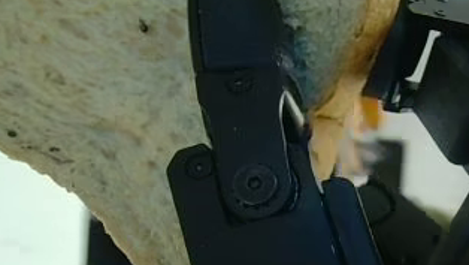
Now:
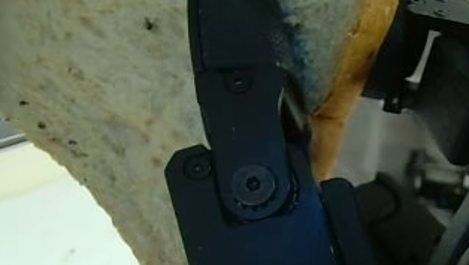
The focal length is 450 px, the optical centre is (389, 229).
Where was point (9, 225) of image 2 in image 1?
out of view
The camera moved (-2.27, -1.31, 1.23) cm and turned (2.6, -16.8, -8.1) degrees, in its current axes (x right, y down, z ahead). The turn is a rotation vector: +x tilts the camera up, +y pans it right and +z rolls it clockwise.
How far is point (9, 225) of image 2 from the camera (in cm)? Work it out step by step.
In image 1: out of view, so can't triangulate
Estimated depth ≈ 31.8 cm
